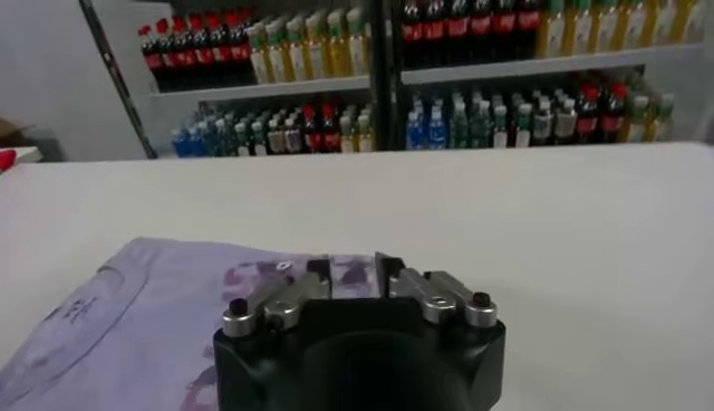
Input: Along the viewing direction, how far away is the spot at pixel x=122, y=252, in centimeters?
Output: The camera is 41.8 centimeters from the spot at pixel x=122, y=252.
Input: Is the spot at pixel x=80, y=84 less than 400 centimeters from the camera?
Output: yes
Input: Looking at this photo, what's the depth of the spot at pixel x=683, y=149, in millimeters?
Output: About 460 millimeters from the camera.
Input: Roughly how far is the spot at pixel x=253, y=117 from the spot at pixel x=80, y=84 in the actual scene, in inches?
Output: My estimate is 54.1 inches.
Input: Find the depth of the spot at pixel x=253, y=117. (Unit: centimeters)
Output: Its depth is about 156.3 centimeters.
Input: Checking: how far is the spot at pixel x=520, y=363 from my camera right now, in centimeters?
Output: Around 25.2 centimeters.
